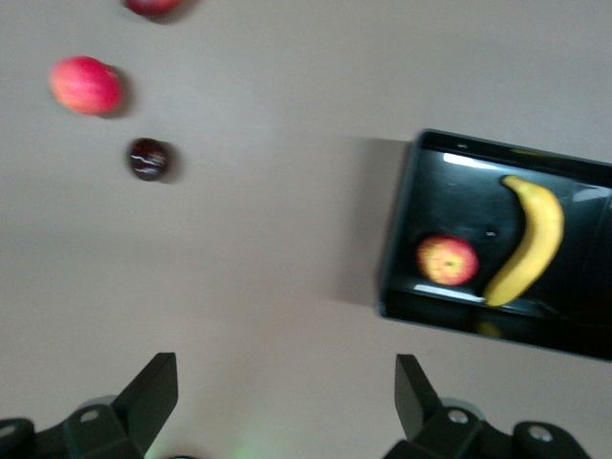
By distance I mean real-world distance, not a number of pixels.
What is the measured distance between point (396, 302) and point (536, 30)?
0.416 meters

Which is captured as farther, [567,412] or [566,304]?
[567,412]

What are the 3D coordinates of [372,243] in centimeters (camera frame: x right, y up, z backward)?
(9.6, -1.5, -56.4)

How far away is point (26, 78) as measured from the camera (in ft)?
1.790

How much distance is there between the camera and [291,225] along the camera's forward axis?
0.565 metres

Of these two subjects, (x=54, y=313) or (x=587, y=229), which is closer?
(x=587, y=229)

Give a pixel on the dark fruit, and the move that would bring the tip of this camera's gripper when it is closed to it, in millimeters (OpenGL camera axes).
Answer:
(147,160), offset (-213, 164, -346)

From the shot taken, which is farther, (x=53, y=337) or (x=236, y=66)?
(x=53, y=337)

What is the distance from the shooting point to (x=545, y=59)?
500mm

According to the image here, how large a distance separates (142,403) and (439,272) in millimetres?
439

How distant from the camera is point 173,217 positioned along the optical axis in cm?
57.4

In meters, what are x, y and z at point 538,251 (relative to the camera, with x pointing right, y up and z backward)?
(0.315, -0.025, -0.504)

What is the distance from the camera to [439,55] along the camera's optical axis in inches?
19.93

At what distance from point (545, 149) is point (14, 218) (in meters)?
0.817

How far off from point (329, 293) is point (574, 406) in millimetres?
440

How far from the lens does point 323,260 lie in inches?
22.57

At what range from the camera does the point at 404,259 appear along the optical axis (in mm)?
564

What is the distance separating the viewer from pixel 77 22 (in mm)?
526

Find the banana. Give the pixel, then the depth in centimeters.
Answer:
(532, 239), 51.1 centimeters

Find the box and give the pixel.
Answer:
(448, 316)

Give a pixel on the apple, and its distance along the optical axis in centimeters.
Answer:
(447, 261), 49.1 centimeters
